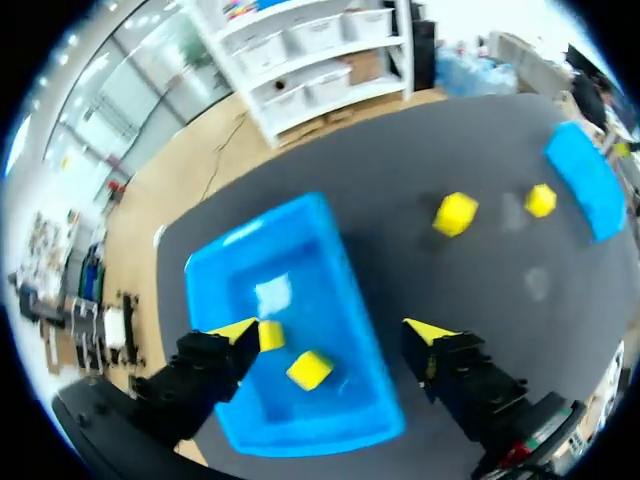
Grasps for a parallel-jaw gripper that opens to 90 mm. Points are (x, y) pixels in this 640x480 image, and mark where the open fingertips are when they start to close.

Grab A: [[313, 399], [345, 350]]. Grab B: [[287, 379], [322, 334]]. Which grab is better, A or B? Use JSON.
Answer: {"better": "B", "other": "blocked"}

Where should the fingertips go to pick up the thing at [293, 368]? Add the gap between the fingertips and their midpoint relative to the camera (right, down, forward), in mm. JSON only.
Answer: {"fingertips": [[296, 349], [333, 384]], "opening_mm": 54, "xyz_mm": [-16, 128, 194]}

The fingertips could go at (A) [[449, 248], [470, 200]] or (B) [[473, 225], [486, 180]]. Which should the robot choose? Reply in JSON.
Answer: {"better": "A", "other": "slips"}

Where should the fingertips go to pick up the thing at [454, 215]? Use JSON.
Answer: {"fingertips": [[431, 207], [472, 229]]}

